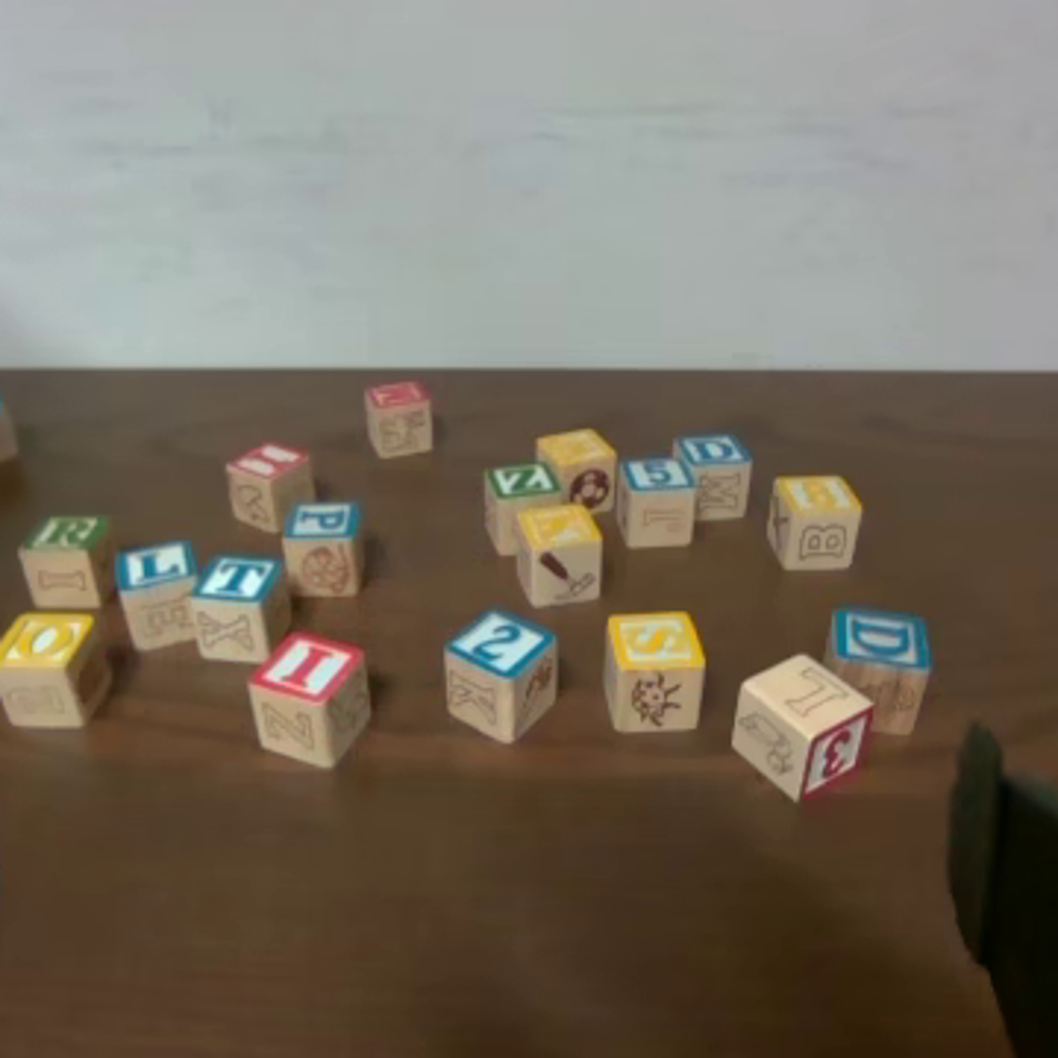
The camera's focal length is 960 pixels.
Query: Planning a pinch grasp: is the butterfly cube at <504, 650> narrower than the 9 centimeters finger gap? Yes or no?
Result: yes
